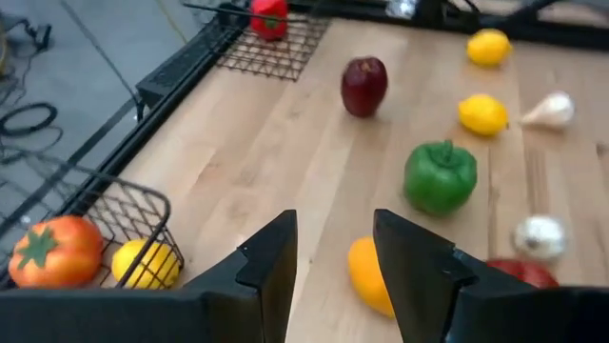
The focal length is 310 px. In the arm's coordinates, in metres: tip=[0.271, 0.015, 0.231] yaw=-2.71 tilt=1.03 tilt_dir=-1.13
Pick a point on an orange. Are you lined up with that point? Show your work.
Orange: pixel (366, 276)
Where the gripper would land, going straight down: below the picture
Error right in the picture ≈ 0.044 m
Error up in the picture ≈ 0.055 m
Picture right, in the arm's axes = (cos(yaw), sin(yaw)) = (cos(-2.71), sin(-2.71)) = (-0.908, -0.418)
Picture up, in the arm's axes = (-sin(yaw), cos(yaw)) = (0.418, -0.908)
Move = error right * picture right + error up * picture up = 0.044 * (-0.908, -0.418) + 0.055 * (0.418, -0.908) = (-0.017, -0.068) m
Goal = tip + move = (0.271, 0.015) + (-0.017, -0.068) = (0.254, -0.053) m
Distance to move = sqrt((-0.017)^2 + (-0.068)^2) = 0.070 m
Lined up (within 0.02 m)? 0.070 >= 0.02, so no
